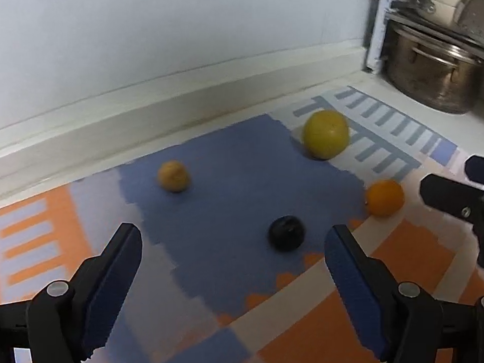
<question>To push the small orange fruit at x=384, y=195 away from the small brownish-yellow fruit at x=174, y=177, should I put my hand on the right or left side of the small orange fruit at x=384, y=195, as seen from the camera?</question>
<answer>Left</answer>
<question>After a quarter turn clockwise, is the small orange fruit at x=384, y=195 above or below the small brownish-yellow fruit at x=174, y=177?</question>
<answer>Below</answer>
